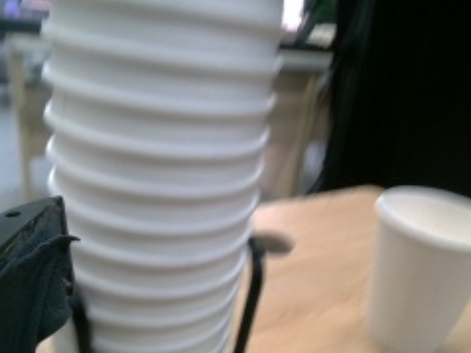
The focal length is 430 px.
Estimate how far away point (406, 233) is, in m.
0.283
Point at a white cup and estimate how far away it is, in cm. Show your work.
Position in the image: (412, 314)
Endpoints: (401, 352), (442, 191)
Span in the image = √((442 − 401)² + (352 − 191)²) = 166 px
Physical span ≈ 12.9 cm
Depth = focal length × physical span ÷ span in the image = 430 × 12.9 ÷ 166 = 33.4 cm
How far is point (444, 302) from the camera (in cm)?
29.6
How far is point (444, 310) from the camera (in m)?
0.300
